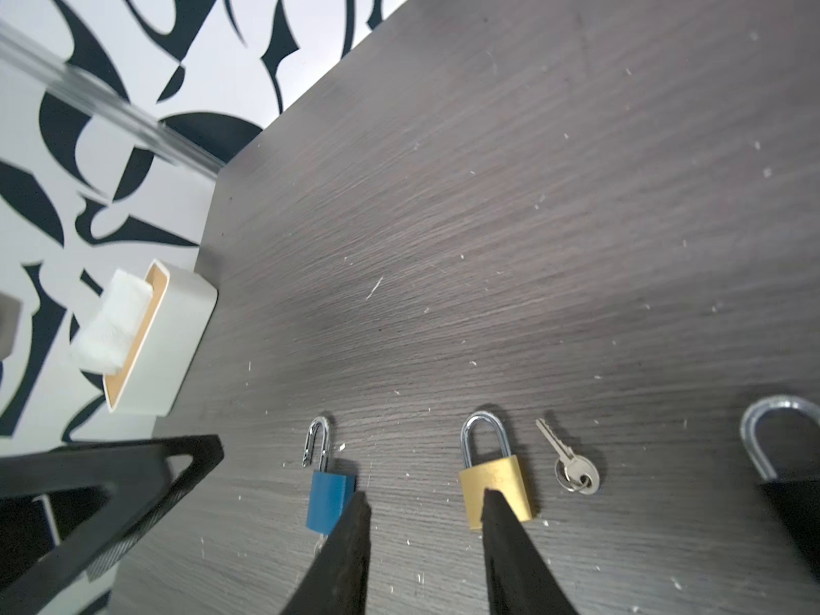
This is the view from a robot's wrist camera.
**Question:** Keeping the gripper fixed, which way in the image must the brass padlock @ 501,474 be moved to line up with it: left or right?
a: right b: left
**Answer:** b

**Question:** Which way should the gripper move sideways to get away from the loose key @ 570,468, left or right?
a: right b: left
**Answer:** b

